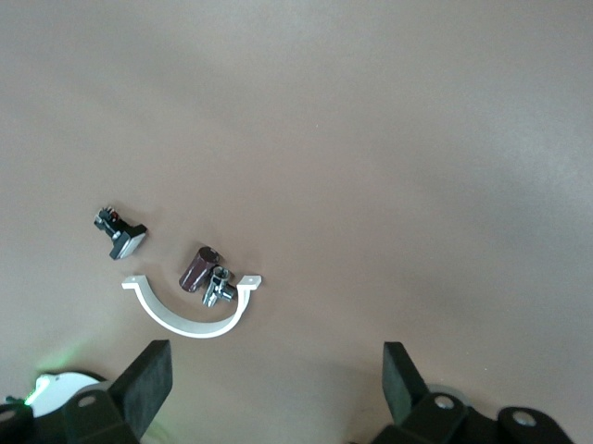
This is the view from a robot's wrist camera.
Quick check: width of the small dark cylinder? Answer in cm. -> 3.1 centimetres
The white curved clip and the small dark cylinder: which is further from the camera? -> The white curved clip
Can you estimate how long the small dark cylinder is? Answer in cm. -> 6.6 centimetres
For the log: distance between the small dark cylinder at (x=199, y=268) and the white curved clip at (x=191, y=318)? Answer in cm. -> 11.2 centimetres
